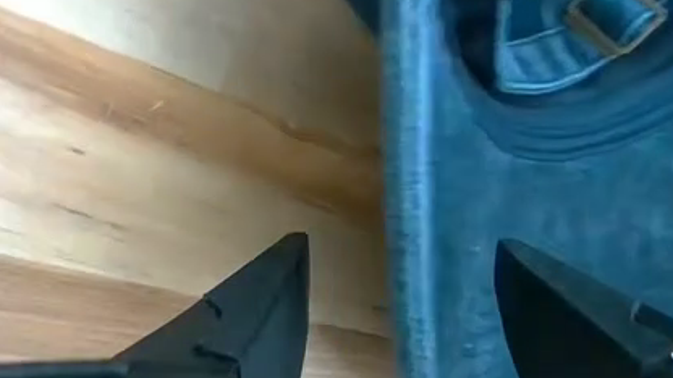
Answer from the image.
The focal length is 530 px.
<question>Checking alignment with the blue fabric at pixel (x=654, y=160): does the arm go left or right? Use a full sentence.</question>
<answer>To center on the blue fabric at pixel (x=654, y=160), the arm must translate right.</answer>
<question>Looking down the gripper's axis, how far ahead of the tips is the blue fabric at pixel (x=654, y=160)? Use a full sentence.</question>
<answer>Depth-wise, along the approach, the blue fabric at pixel (x=654, y=160) lies in front of the fingers by 5.2 centimeters.</answer>
